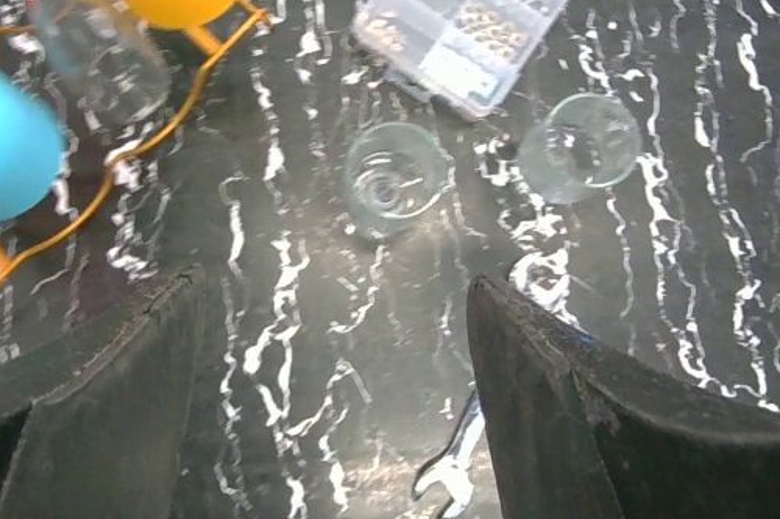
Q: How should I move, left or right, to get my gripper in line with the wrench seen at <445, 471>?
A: Right.
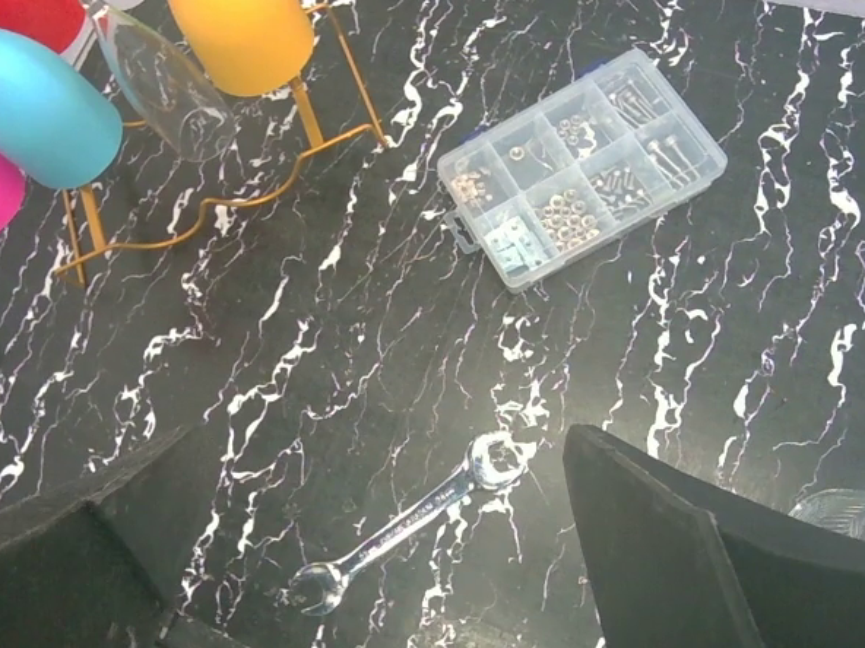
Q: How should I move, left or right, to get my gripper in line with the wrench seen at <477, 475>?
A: Right.
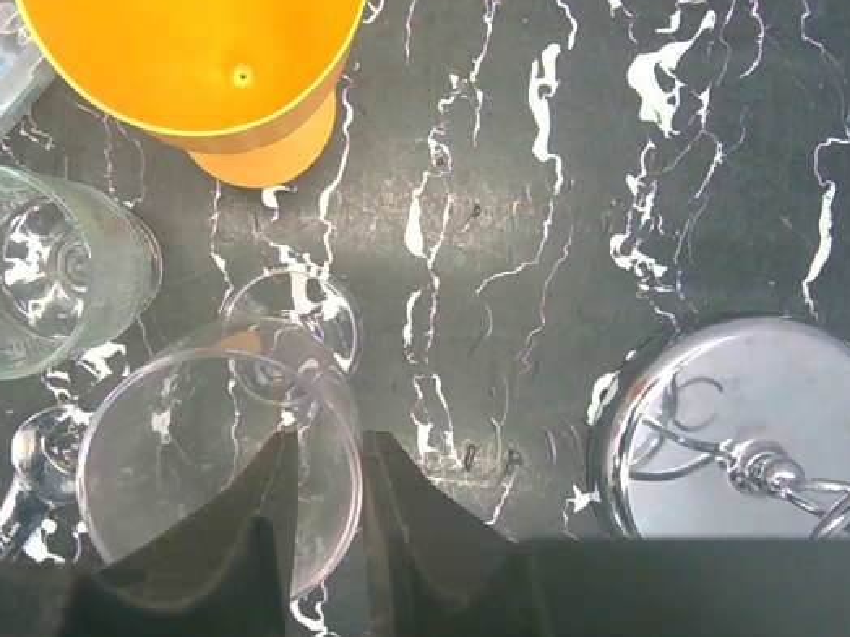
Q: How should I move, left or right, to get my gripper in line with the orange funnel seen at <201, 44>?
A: Left.
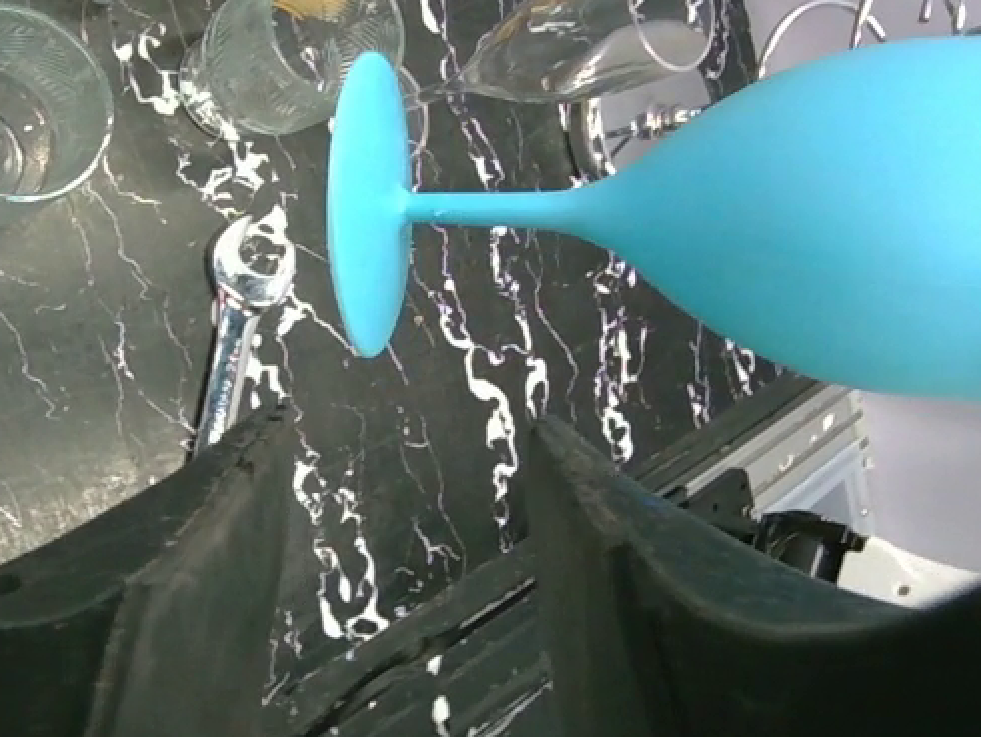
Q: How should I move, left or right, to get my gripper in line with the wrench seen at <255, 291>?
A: Left.
